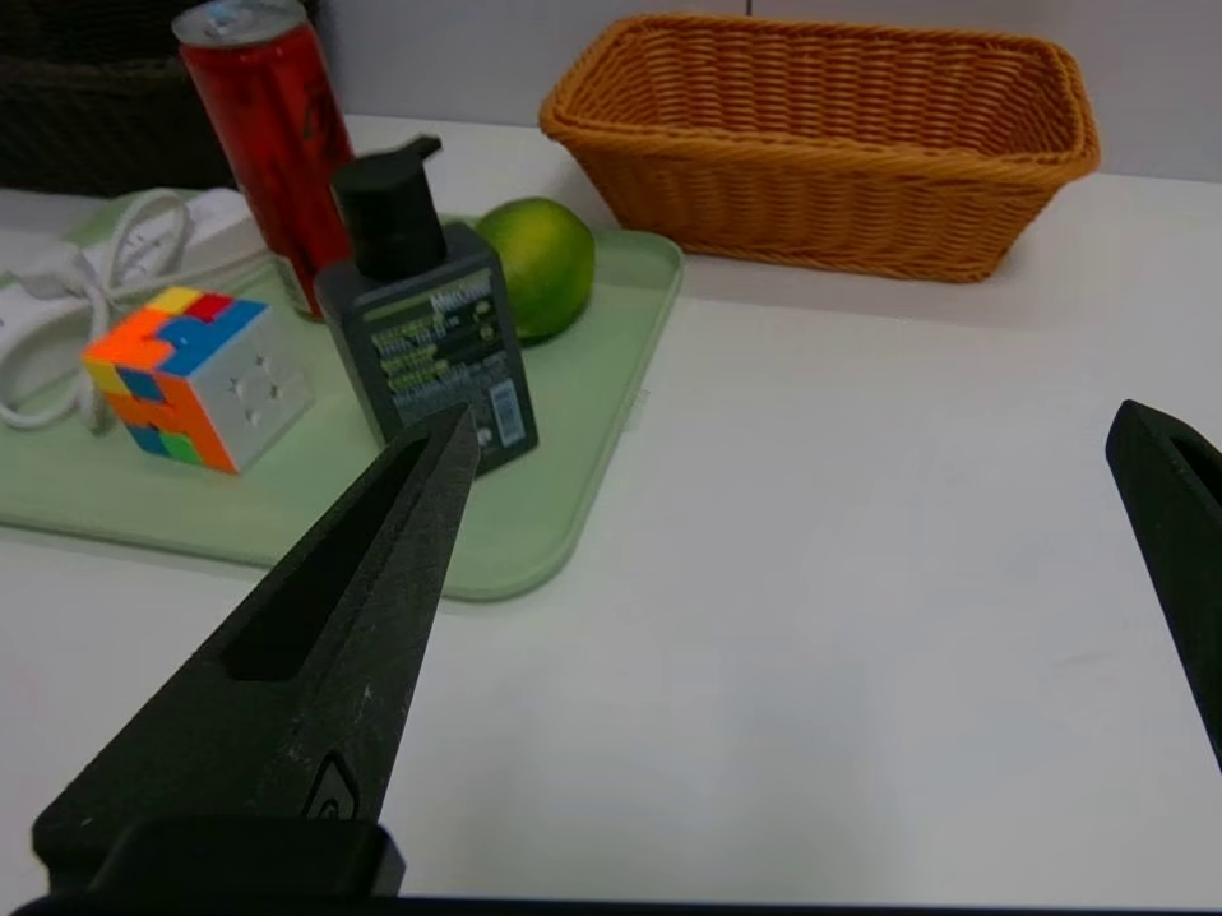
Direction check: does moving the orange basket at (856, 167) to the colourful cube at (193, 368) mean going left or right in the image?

Left

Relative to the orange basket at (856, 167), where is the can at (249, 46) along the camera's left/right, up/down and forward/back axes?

26.3cm left, 2.9cm up, 6.2cm back

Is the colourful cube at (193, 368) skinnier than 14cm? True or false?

True

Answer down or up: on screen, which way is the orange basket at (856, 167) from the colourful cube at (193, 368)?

Up

